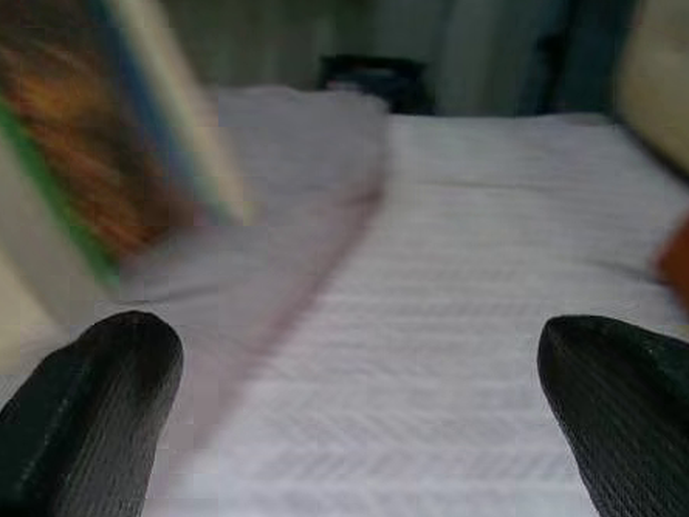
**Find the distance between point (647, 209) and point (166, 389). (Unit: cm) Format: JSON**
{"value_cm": 91.0}

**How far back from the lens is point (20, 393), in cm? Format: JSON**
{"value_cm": 6.9}

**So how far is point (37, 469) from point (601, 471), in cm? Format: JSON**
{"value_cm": 7.1}

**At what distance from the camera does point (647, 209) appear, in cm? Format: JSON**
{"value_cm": 88.8}

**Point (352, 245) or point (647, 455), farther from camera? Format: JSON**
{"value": "point (352, 245)"}

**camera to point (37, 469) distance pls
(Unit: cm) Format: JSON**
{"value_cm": 5.9}

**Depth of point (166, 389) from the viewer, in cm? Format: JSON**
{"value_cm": 10.0}

